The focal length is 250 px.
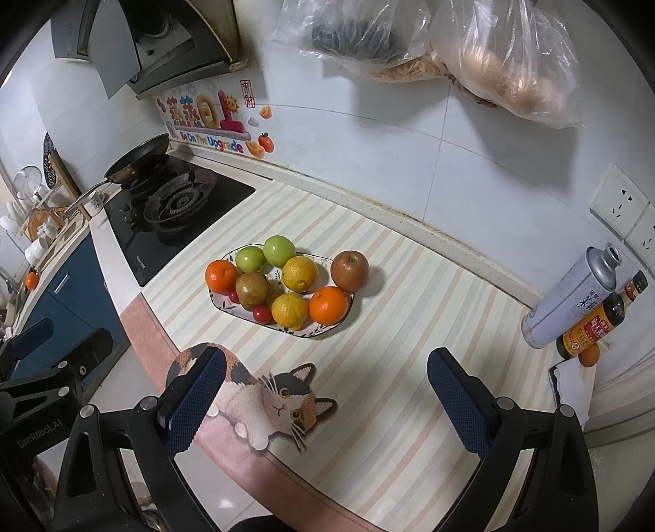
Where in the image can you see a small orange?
(590, 355)

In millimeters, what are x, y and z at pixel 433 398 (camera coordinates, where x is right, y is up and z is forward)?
(165, -184, 331)

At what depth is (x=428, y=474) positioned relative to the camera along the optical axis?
0.263m

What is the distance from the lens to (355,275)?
0.373 m

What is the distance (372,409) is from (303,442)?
0.113 metres

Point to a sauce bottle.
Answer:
[602,317]

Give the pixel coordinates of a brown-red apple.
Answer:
(350, 270)

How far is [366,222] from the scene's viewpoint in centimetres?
54.7

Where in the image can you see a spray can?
(571,297)

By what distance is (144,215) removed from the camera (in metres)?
0.568

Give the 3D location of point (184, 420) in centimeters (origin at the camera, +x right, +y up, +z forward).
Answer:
(-4.9, -4.9, 6.7)

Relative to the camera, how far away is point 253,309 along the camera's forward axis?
39.7cm

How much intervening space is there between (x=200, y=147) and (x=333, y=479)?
3.587 feet

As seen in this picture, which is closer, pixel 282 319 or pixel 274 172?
pixel 282 319

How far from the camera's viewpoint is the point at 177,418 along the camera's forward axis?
6.3cm

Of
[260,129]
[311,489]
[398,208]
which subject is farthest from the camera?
[260,129]

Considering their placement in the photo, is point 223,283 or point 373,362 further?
point 223,283

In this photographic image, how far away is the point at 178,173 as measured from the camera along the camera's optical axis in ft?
2.573

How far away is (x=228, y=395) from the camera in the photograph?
1.165 ft

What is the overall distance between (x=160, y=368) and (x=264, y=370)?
21.5 centimetres

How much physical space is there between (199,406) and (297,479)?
0.311 meters

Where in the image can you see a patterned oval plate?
[315,332]
